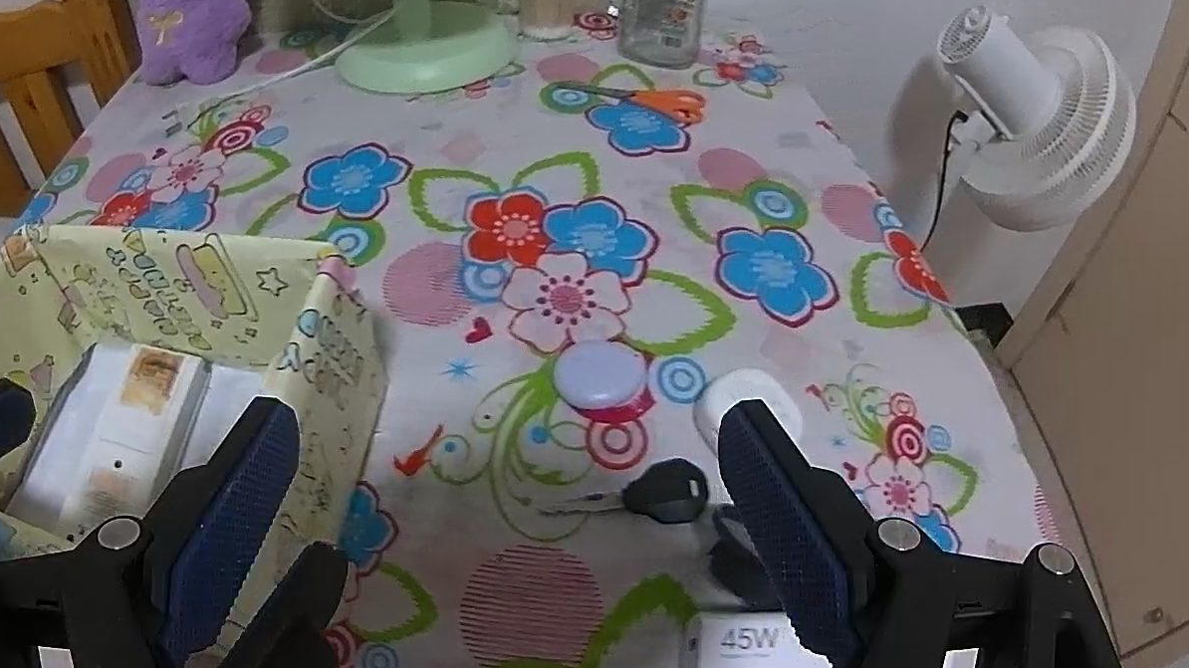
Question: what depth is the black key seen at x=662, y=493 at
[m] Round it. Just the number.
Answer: 0.25

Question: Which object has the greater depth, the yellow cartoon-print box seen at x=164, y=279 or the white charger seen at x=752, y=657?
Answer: yellow cartoon-print box

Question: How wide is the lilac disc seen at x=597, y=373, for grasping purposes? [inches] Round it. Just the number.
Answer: 2

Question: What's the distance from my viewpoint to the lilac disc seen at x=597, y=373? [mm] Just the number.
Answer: 292

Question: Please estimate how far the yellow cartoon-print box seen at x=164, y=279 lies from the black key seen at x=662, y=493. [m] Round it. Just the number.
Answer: 0.25

